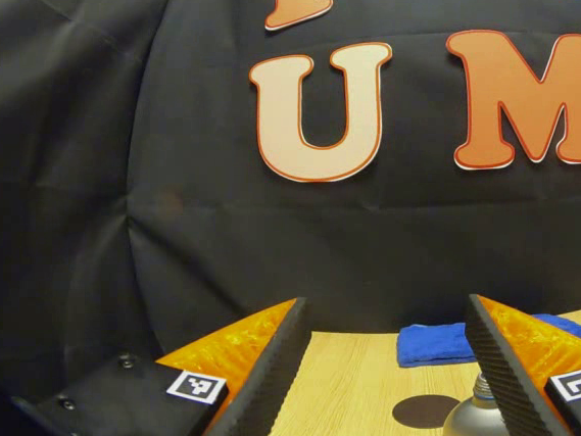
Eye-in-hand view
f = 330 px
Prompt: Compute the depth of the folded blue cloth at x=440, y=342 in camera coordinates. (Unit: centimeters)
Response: 44.7

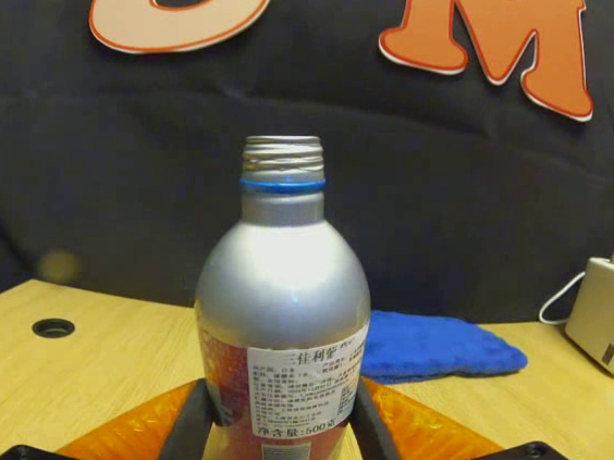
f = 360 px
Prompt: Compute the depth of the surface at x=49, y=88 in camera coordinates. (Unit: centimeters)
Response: 30.9

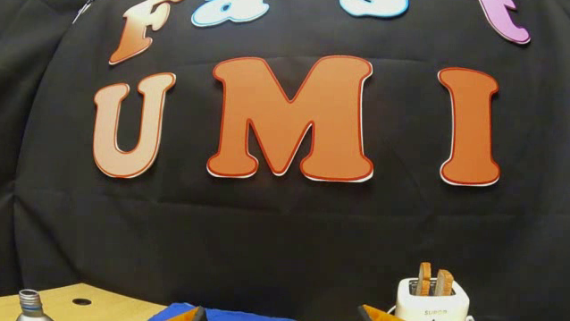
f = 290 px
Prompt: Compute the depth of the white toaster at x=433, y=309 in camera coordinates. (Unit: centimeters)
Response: 34.3

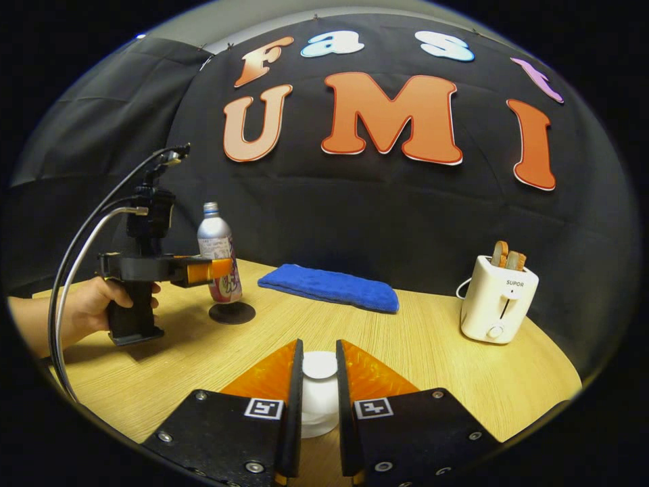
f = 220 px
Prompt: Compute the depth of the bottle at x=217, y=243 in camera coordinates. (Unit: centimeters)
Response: 31.1

